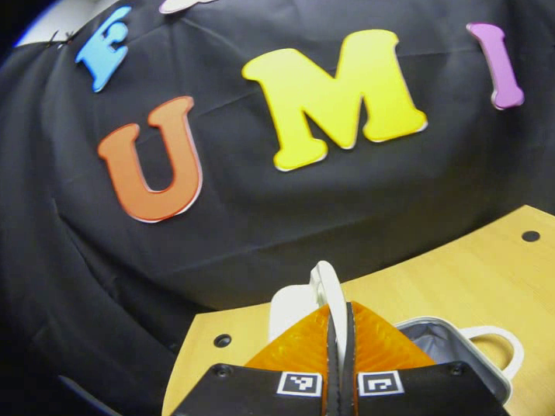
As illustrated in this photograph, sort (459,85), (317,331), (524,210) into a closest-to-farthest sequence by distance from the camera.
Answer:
(317,331)
(459,85)
(524,210)

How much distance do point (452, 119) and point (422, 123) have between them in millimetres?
77

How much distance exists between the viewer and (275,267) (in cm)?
55.1

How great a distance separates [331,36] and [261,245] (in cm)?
53.3

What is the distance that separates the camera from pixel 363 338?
0.090 m

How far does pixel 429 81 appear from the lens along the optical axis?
14.88 inches

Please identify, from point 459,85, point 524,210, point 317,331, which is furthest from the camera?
point 524,210

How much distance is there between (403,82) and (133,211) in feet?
2.271

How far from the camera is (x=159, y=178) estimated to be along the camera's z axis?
52.1cm

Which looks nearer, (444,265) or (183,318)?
(444,265)

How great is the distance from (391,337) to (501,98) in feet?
2.135

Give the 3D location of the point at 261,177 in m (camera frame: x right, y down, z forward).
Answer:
(-0.033, -0.069, 0.495)

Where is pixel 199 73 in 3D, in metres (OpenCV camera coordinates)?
(-0.197, -0.324, 0.451)

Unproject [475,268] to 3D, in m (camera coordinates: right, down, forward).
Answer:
(0.409, 0.159, 0.384)

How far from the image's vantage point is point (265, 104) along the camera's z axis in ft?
1.482

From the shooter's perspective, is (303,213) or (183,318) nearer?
(303,213)

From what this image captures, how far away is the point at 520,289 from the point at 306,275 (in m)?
0.468

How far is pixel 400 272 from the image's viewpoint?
0.503m

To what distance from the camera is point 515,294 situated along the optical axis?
26.2cm

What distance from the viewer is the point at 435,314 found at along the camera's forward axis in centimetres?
34.2

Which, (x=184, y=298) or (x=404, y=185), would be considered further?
(x=184, y=298)

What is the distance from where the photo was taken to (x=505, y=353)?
0.180m

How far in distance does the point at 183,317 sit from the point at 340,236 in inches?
21.22
